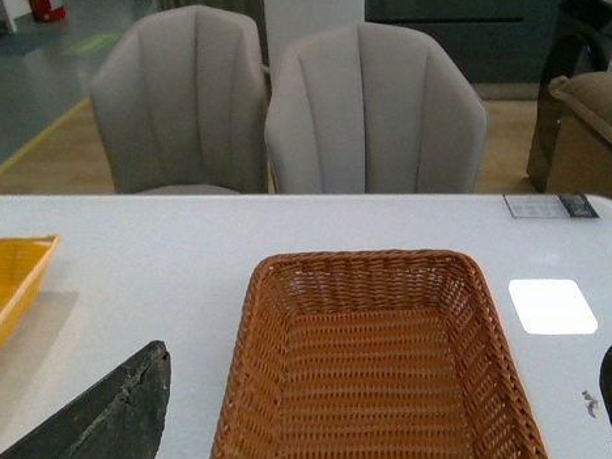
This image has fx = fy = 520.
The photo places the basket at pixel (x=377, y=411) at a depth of 0.469 meters.
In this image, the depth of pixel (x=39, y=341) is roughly 0.593 meters.
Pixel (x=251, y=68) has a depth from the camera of 1.239 meters.
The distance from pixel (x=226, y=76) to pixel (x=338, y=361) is 0.947 meters.
